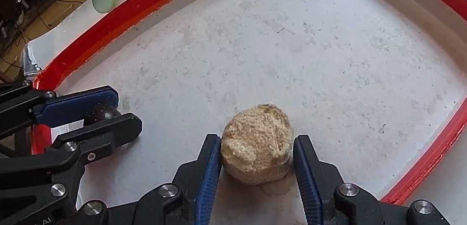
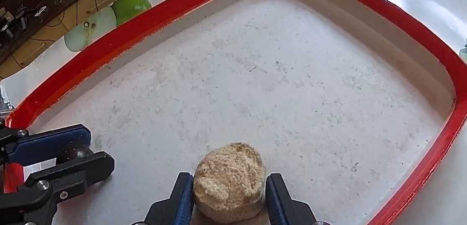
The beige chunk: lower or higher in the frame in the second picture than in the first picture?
lower
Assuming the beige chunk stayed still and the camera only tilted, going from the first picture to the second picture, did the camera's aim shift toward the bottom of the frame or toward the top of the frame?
toward the top of the frame
